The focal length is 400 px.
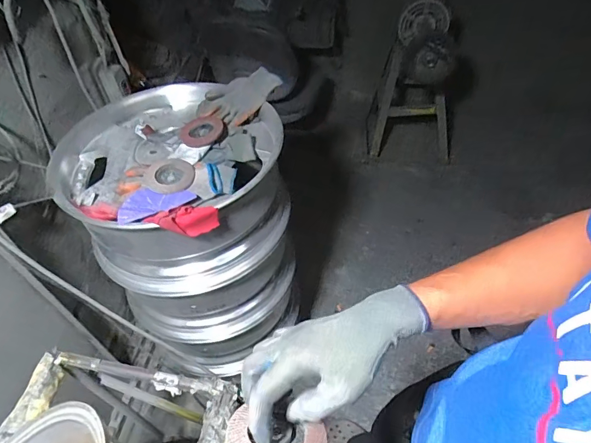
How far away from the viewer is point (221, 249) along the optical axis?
2.710 ft

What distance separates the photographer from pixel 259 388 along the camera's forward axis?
0.351m

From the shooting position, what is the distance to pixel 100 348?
3.625 feet

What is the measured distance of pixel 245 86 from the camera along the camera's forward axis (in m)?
0.904

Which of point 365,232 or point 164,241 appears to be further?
point 365,232

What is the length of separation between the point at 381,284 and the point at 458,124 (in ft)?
2.730

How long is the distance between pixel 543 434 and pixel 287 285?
0.864 meters

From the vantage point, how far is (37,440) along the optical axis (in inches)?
20.89

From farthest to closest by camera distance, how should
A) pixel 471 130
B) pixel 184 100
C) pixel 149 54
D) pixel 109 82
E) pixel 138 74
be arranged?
pixel 471 130
pixel 149 54
pixel 138 74
pixel 109 82
pixel 184 100

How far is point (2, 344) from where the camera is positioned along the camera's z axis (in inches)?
31.89

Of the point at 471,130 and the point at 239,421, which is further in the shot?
the point at 471,130

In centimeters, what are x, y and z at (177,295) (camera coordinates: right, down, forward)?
(-26.0, 16.3, 86.8)

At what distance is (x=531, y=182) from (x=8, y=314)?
1899 millimetres

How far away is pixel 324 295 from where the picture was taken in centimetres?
150.6

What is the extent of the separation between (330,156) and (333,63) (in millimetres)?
486

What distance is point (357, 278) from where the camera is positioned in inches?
60.02

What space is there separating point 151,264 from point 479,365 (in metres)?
0.634

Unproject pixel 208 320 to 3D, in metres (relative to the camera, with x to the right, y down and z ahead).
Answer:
(-0.217, 0.246, 0.981)

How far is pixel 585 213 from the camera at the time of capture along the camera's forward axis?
14.89 inches

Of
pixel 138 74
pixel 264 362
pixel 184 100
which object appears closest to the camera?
pixel 264 362

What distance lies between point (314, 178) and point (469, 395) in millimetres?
1910

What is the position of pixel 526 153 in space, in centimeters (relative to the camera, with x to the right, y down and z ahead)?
(101.6, -29.7, 174.9)

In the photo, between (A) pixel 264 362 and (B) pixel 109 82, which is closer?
(A) pixel 264 362
